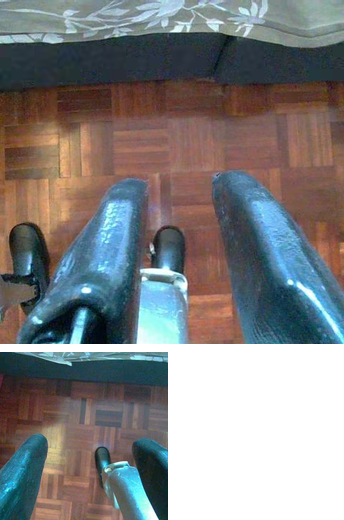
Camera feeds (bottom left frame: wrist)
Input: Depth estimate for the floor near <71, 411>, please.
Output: I'd estimate 68.2 centimetres.
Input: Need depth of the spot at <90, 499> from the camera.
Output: The spot at <90, 499> sits about 68.1 centimetres away.
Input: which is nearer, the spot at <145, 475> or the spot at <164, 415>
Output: It's the spot at <145, 475>.
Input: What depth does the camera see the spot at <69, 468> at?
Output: That's 68.4 centimetres.
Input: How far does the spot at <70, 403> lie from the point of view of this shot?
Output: Roughly 68.1 centimetres.
